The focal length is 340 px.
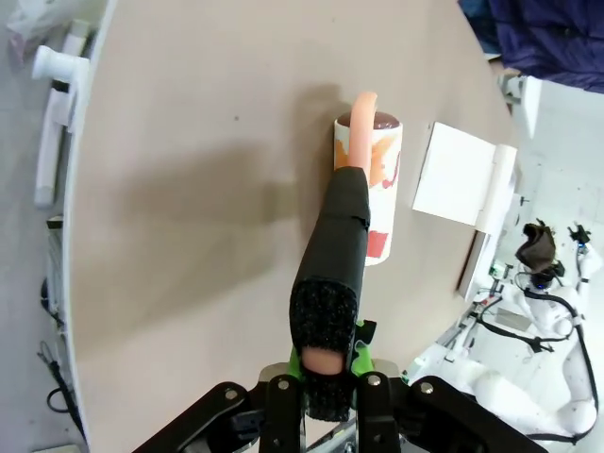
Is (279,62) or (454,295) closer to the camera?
(279,62)

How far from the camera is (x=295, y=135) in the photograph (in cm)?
20.4

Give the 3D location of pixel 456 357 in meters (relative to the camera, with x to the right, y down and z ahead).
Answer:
(0.498, 0.406, 0.980)

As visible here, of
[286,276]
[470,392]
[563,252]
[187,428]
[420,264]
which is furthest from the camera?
[563,252]

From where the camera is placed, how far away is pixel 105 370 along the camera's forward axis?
0.150 metres

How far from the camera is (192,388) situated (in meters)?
0.205

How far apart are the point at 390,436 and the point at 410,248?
0.355m

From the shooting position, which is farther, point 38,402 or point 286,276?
point 38,402

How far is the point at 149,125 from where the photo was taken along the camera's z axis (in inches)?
5.30

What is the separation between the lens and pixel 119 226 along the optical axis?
139 millimetres

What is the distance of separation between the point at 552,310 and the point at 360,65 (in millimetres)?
1090

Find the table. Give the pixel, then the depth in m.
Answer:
(189, 235), 0.170 m

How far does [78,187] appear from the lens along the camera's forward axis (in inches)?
4.69

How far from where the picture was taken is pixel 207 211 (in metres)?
0.174

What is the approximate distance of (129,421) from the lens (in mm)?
170

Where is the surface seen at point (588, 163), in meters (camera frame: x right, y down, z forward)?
(3.163, -0.750, 2.779)

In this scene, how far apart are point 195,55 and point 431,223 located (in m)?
0.390

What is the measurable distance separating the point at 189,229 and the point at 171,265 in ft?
0.068
